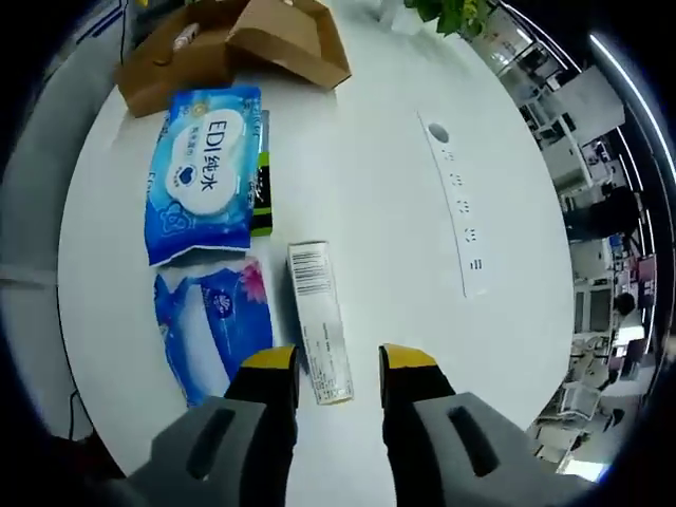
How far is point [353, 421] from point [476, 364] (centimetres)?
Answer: It's about 18.9 centimetres.
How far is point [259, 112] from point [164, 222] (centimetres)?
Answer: It's about 13.5 centimetres.
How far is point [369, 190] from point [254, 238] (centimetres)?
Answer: It's about 13.2 centimetres.
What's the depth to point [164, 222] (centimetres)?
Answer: About 14.5 centimetres from the camera.
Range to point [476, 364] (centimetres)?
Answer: That's 24.0 centimetres.
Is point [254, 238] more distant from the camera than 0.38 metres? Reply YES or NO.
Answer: NO.
